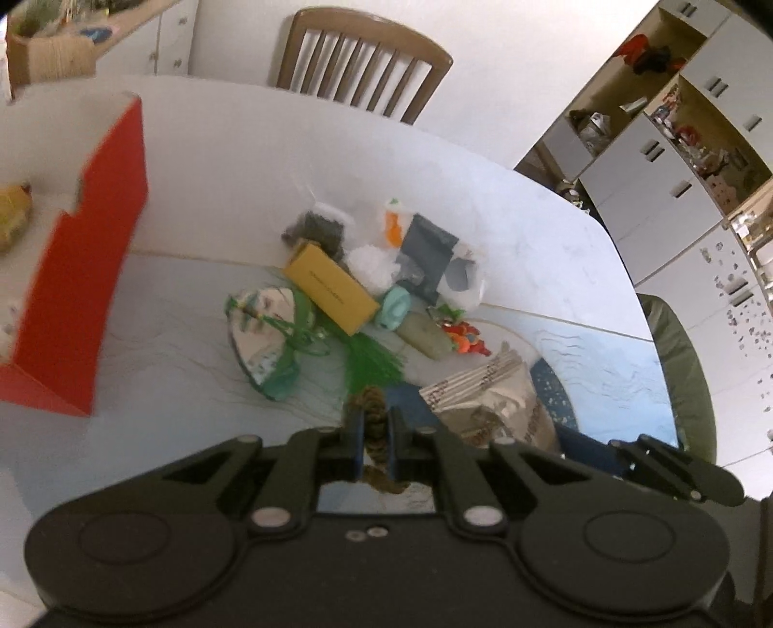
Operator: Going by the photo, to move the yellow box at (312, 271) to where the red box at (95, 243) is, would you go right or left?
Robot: left
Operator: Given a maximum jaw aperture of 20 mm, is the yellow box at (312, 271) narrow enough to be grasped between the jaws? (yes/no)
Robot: no
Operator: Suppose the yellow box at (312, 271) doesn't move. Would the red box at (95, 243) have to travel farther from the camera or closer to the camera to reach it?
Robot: farther
